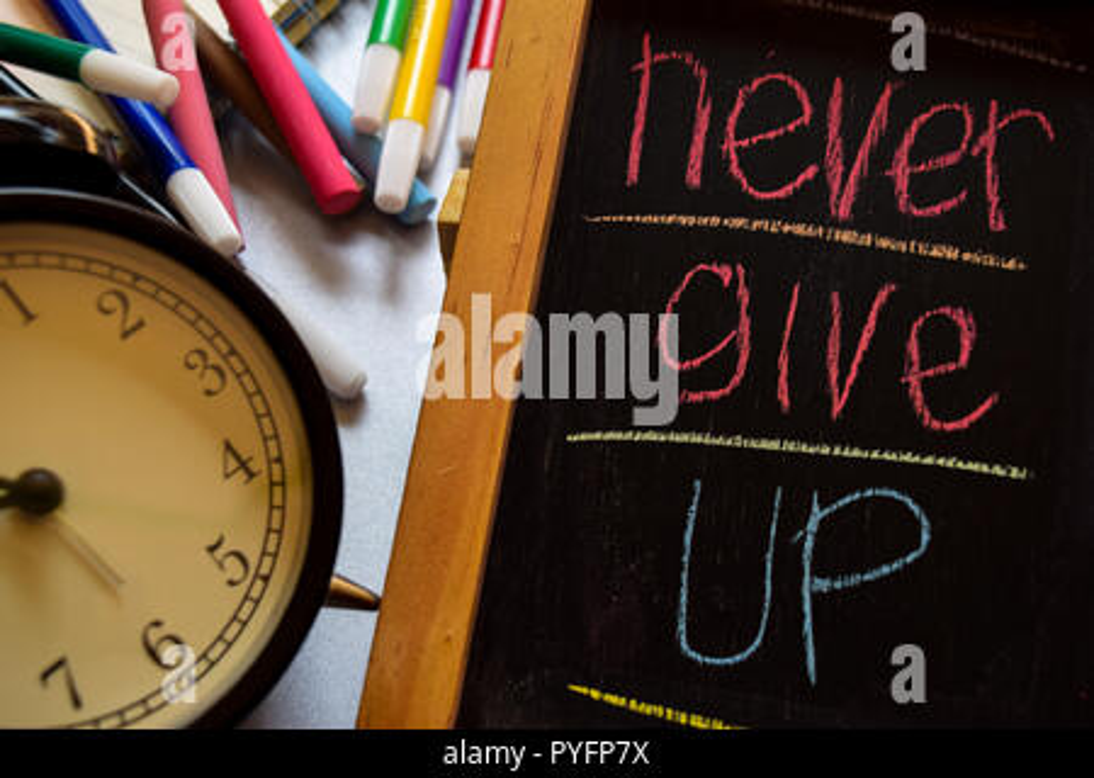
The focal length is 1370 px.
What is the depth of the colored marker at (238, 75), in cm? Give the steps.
Opposite edges: (205, 0), (285, 159)
Actual size across the line of sight ≈ 3.9 cm
Size in the image = √((285 − 205)² + (159 − 0)²) = 178 px
Distance = focal length × actual size ÷ size in the image = 1370 × 3.9 ÷ 178 = 30.0 cm
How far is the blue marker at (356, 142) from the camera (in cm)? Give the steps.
Opposite edges: (279, 35), (436, 203)
Actual size across the line of sight ≈ 5.0 cm
Size in the image = √((436 − 279)² + (203 − 35)²) = 230 px
Distance = focal length × actual size ÷ size in the image = 1370 × 5.0 ÷ 230 = 29.8 cm
